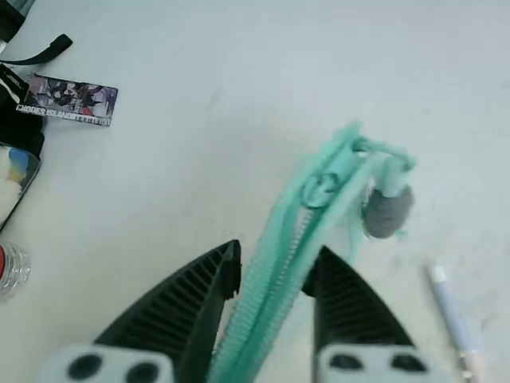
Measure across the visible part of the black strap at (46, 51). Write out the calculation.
Real span ≈ 8.6 cm
Opposite edges: (14, 65), (72, 41)
Span in pixels = √((72 − 14)² + (65 − 41)²) = 63 px
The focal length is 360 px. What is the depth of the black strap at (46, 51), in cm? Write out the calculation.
Depth = focal length × real span ÷ span in pixels = 360 × 8.6 ÷ 63 = 49.1 cm
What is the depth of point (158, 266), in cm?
34.5
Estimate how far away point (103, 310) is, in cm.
34.7
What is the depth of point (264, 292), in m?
0.126
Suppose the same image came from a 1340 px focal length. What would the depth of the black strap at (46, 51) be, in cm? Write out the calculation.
Depth = focal length × real span ÷ span in pixels = 1340 × 8.6 ÷ 63 = 182.9 cm
